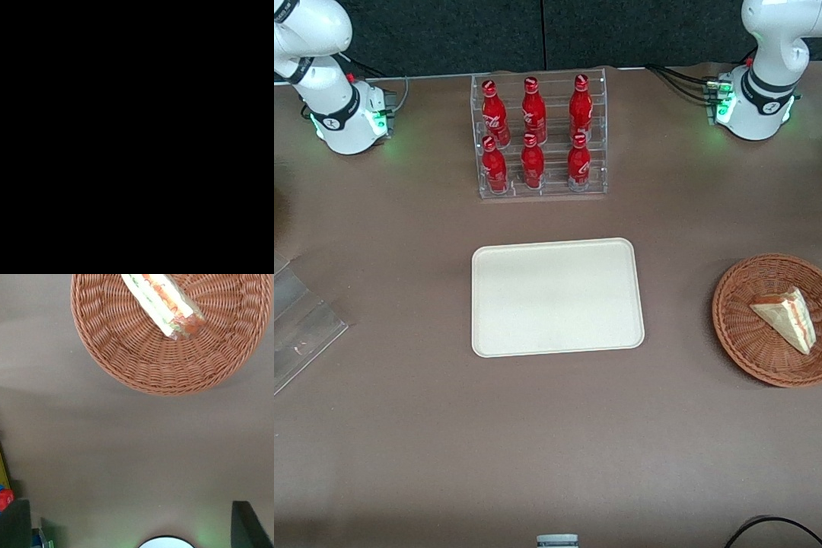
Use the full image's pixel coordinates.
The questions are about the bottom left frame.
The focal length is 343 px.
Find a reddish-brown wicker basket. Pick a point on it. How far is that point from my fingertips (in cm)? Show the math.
Where the fingertips would meet: pixel (133, 506), depth ≈ 16.3 cm
Reddish-brown wicker basket: pixel (106, 334), depth ≈ 55.1 cm
Ahead = object depth - fingertip depth = 55.1 - 16.3 = 38.8 cm
Right of the fingertips ≈ -7.3 cm
Down from the fingertips ≈ -15.1 cm
Distance = √(ahead² + right² + down²) = √(38.8² + (-7.3)² + (-15.1)²) = 42.3 cm
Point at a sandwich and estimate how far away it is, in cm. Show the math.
Location: (161, 295)
Opposite edges: (143, 310), (174, 282)
Size in pixels = √((174 - 143)² + (310 - 282)²) = 42 px
True size ≈ 5.4 cm
Distance from the camera = focal length × true size / size in pixels = 343 × 5.4 / 42 = 44.1 cm
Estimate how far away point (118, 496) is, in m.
0.695
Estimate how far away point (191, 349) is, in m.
0.562
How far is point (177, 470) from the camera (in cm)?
66.8
